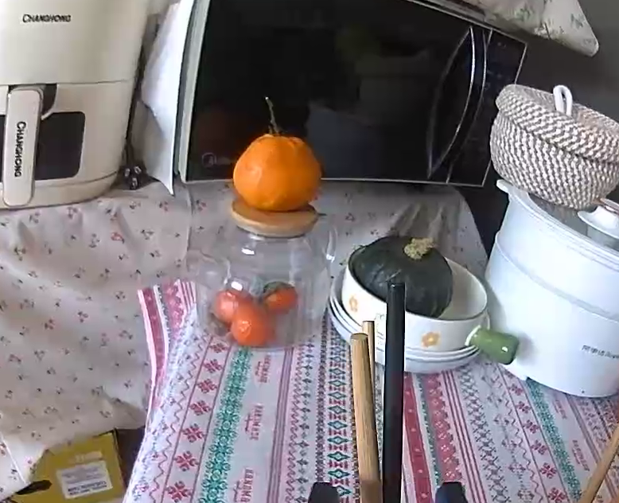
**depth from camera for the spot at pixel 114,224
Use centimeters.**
The spot at pixel 114,224 sits about 54.5 centimeters away.

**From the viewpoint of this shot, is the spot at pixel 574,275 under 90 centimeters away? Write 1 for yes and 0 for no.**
1

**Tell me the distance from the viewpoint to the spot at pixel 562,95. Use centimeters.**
The spot at pixel 562,95 sits about 51.4 centimeters away.

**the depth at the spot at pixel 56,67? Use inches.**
Maybe 17.5 inches.

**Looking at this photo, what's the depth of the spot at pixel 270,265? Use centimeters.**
45.1 centimeters, roughly.

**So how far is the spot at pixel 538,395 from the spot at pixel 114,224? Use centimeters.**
Just about 51.7 centimeters.

